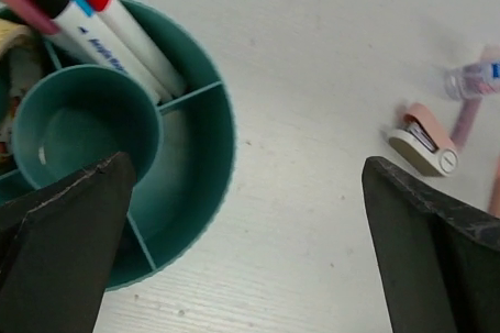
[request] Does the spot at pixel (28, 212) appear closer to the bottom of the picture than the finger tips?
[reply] yes
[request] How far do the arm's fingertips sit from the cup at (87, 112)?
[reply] 169 millimetres
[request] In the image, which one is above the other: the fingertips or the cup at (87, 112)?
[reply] the cup at (87, 112)
